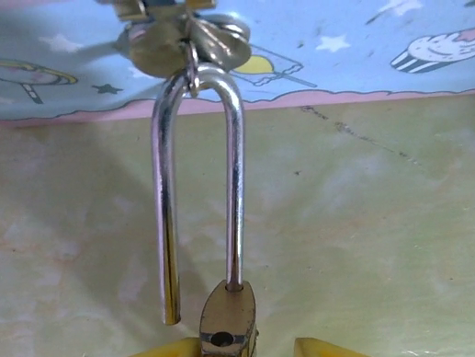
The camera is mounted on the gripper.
1. The gripper must shift which way to line up with the steel shackle located at (198,184), left or right?
left
2. Distance the end effector must still advance to come level with the steel shackle located at (198,184) in centimeters?
3.3
3. How far is the brass padlock located at (228,354) displaced sideways from the gripper fingers in centimeters?
left 0.4
4. Up or down from the gripper's aim in the wrist cam: how far to the steel shackle located at (198,184) in centimeters?
up 2.8
5. Range to the brass padlock located at (228,354) in centimeters?
7.5
